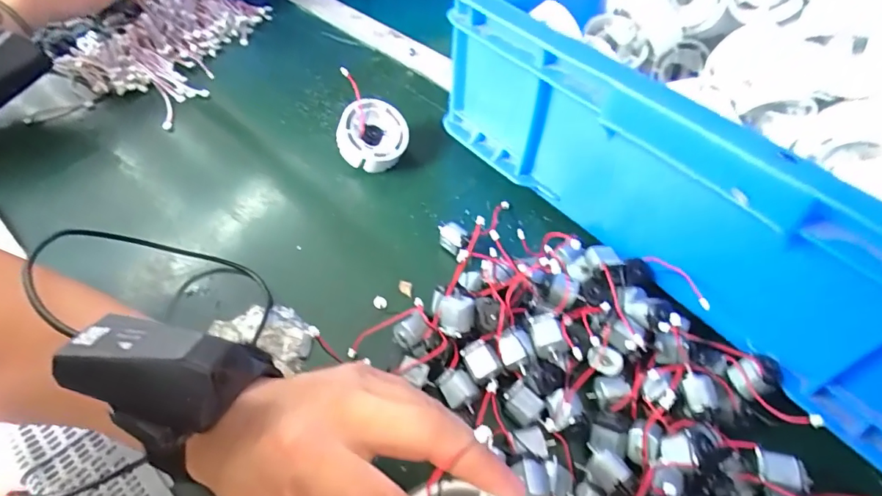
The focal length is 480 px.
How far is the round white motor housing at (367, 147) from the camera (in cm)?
39.1
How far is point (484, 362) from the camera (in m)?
0.276
